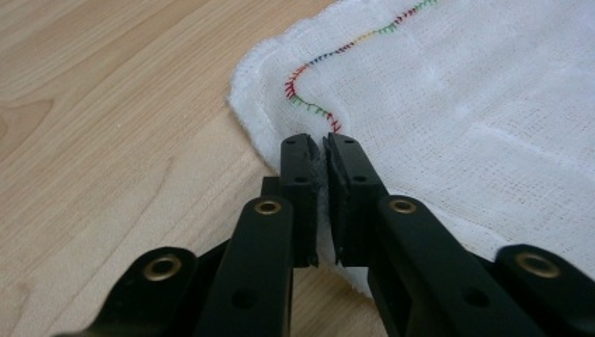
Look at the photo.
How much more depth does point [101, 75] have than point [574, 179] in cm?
approx. 2.2 centimetres
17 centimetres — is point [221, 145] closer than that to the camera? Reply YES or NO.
YES
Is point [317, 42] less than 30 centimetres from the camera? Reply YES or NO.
YES
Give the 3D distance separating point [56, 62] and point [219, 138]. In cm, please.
approx. 9.0 centimetres
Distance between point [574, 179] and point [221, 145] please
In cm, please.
approx. 13.9 centimetres
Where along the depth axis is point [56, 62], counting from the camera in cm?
approx. 14.2 centimetres
